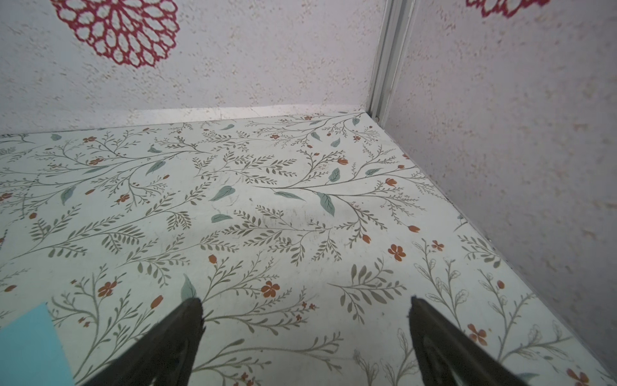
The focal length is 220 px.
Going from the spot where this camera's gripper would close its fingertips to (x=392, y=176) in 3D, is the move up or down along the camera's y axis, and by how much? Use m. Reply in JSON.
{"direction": "up", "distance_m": 0.066}

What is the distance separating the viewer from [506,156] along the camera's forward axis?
0.843 feet

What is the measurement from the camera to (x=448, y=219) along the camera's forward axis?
0.821 feet

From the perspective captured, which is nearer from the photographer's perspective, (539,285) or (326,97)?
(539,285)

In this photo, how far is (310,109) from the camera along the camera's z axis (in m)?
0.464

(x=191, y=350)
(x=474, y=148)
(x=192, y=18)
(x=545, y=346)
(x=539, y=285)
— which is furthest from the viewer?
(x=192, y=18)

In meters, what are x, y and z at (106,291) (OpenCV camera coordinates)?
(-0.171, 0.083, 0.182)

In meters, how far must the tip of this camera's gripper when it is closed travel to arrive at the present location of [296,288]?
0.101

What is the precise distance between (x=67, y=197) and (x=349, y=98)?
1.615 feet

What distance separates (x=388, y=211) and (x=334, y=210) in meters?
0.064

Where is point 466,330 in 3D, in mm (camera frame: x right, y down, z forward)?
(126, 106, 170)

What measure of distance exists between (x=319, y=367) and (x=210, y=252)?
0.134 metres

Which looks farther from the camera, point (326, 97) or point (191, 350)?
point (326, 97)

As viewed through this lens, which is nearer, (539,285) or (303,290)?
(303,290)

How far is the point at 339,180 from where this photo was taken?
29.5 centimetres

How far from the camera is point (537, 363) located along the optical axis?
156 millimetres

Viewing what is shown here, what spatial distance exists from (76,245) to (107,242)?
1.09 inches

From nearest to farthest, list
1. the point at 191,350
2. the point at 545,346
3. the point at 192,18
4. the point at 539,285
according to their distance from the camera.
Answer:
the point at 191,350 < the point at 545,346 < the point at 539,285 < the point at 192,18

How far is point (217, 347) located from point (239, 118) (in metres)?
0.392

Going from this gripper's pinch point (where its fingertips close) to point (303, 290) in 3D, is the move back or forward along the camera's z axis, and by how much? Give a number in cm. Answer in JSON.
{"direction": "forward", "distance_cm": 9.4}

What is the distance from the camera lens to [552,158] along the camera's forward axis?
0.217m

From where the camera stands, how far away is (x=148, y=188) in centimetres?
27.3

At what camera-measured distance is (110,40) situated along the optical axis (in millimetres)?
347

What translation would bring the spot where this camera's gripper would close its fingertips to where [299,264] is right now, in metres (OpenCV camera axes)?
(-0.007, 0.018, 0.111)

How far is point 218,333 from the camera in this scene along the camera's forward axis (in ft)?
0.536

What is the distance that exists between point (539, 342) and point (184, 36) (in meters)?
0.559

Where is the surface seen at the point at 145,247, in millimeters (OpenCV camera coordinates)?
(-161, 55, 214)
